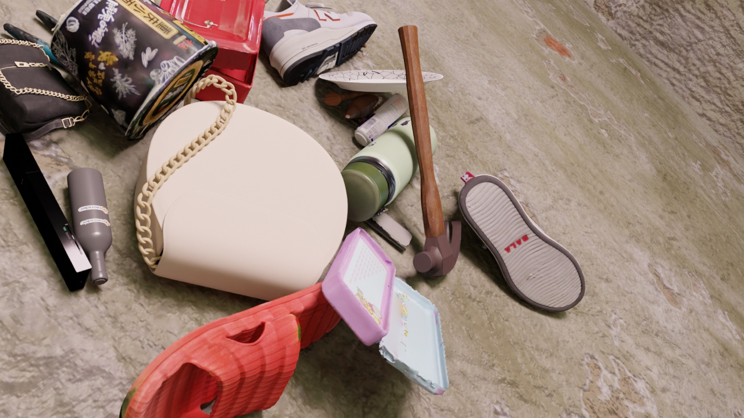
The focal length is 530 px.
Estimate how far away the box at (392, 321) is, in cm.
56.0
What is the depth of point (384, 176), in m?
0.677
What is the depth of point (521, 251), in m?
0.761
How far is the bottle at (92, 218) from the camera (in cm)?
48.0
